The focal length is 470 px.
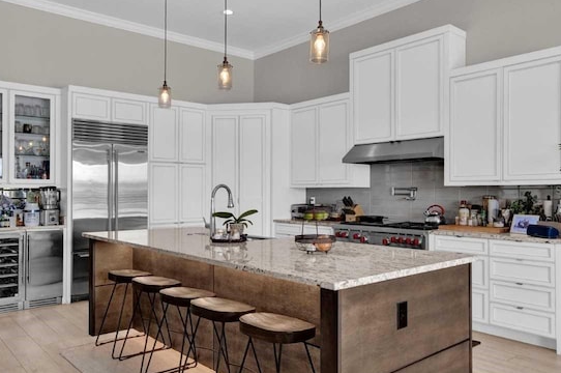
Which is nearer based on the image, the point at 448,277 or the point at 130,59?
the point at 448,277

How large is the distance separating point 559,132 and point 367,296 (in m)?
2.78

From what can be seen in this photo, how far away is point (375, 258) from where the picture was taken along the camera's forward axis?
2605mm

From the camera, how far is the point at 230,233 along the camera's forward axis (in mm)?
3399

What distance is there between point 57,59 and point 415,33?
4327mm

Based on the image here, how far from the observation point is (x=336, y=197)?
21.1 feet

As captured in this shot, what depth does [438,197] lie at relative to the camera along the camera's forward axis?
5.17 m

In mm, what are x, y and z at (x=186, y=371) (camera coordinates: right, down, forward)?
(-667, 1316, 3347)

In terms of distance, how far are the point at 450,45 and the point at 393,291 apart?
3.29 meters

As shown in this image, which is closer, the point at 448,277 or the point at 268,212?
the point at 448,277

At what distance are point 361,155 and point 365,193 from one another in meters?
0.74

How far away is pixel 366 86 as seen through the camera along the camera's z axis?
5.41 meters

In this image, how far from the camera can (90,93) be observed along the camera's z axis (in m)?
5.51

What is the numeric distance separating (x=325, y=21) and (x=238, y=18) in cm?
115

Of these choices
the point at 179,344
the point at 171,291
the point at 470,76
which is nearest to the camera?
the point at 171,291

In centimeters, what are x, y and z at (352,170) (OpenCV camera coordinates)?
(88, -20, 581)

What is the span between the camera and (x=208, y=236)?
384cm

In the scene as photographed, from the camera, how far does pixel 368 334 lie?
2142 mm

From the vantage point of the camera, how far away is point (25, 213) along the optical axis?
525 cm

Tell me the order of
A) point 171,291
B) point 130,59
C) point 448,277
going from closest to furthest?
point 448,277 → point 171,291 → point 130,59

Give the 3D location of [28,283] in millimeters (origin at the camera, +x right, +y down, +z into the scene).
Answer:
(-2738, 1051, 5087)

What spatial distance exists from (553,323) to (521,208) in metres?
1.09
